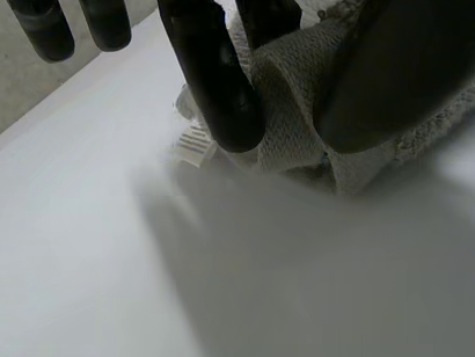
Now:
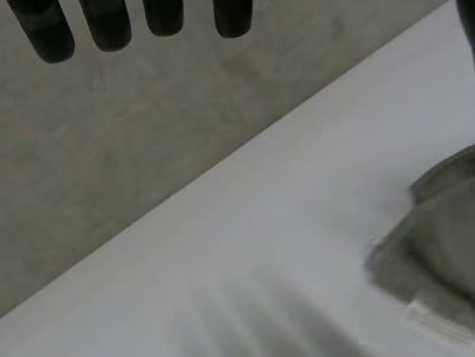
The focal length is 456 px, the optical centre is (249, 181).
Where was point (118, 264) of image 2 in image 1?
[110, 69]
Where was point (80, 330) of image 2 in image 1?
[72, 125]
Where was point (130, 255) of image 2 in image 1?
[122, 59]
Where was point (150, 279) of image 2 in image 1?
[144, 69]
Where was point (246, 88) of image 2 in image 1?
out of view
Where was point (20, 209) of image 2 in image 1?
out of view
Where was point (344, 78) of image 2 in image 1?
out of view
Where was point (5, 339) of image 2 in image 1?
out of view
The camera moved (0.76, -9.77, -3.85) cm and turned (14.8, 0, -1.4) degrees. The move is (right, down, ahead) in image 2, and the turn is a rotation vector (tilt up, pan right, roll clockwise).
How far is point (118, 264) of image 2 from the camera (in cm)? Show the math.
Same point in image 1: (110, 69)
Lens distortion: small
Corrected for the turn = (110, 69) rotated by (-14.8, 0, 1.4) degrees = (115, 186)
Disparity in y = 186 − 264 = -78 px
Pixels from centre = 186 − 181 = 5 px
Depth = (focal length × move down − pixels from centre × move ahead) ÷ disparity = (456 × (-9.77) − 5 × (-3.85)) ÷ (-78) = (-4455.12 − (-19.25)) ÷ (-78) = -4435.87 ÷ (-78) = 56.9 cm
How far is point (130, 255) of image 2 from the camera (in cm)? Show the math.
Same point in image 1: (122, 59)
Lens distortion: small
Corrected for the turn = (122, 59) rotated by (-14.8, 0, 1.4) degrees = (128, 177)
Disparity in y = 177 − 255 = -78 px
Pixels from centre = 177 − 181 = -4 px
Depth = (focal length × move down − pixels from centre × move ahead) ÷ disparity = (456 × (-9.77) − (-4) × (-3.85)) ÷ (-78) = (-4455.12 − 15.4) ÷ (-78) = -4470.52 ÷ (-78) = 57.3 cm
